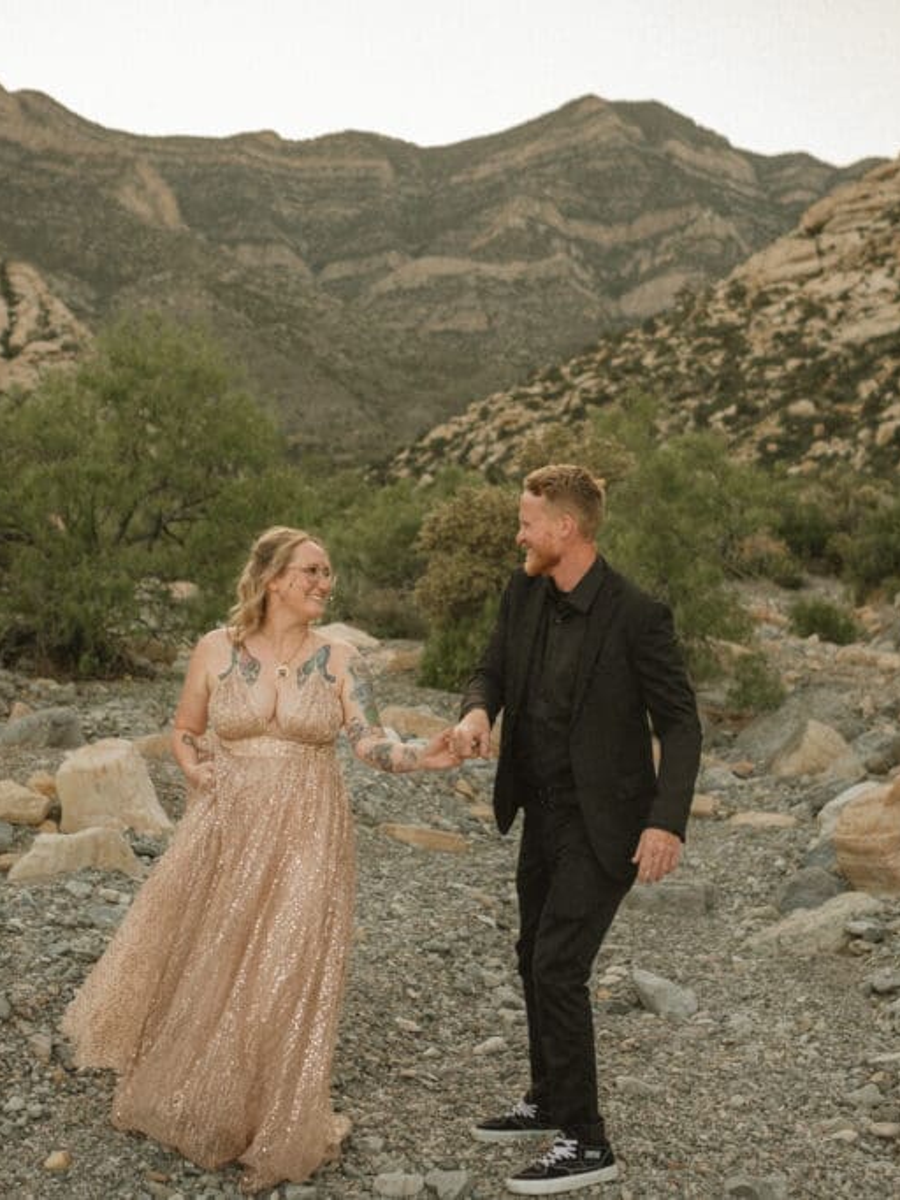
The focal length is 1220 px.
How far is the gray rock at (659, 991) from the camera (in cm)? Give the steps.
Edge pixels: (630, 979), (697, 1009)
Physical size ≈ 37.0 cm
Size in the image = √((697 − 630)² + (1009 − 979)²) = 73 px
Depth = focal length × physical size ÷ size in the image = 1220 × 37.0 ÷ 73 = 618.4 cm
